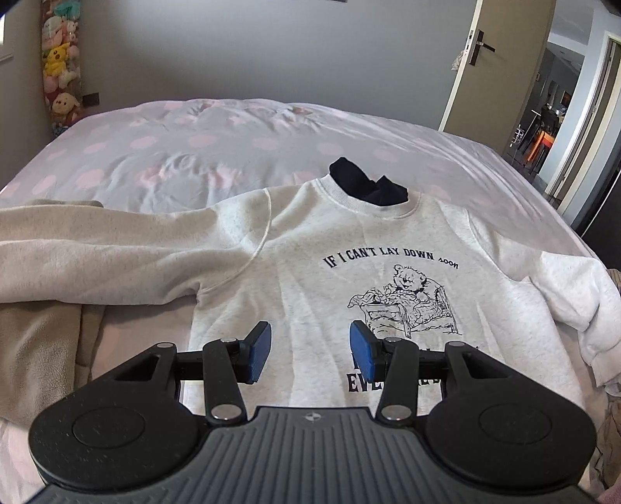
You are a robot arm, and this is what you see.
- What distance is point column 447, row 324 from the camera at? Report lengths in inches. A rough figure will do. Reply in plain English.
- About 14 inches.
- depth from camera for point column 307, row 60
Report lengths in inches. A rough figure will do. Reply in plain English.
- Somewhere near 54 inches.
- Which object, point column 399, row 347 or point column 535, row 136, has more distance to the camera? Reply in plain English.
- It would be point column 535, row 136.
- What's the extra depth of point column 343, row 22 beyond point column 124, row 122? Report lengths in inches. A rough figure will do. Reply in plain English.
- Roughly 22 inches farther from the camera.
- what depth is point column 128, row 180 at
Report lengths in inches. A rough figure will do. Reply in plain English.
- Its depth is about 18 inches.
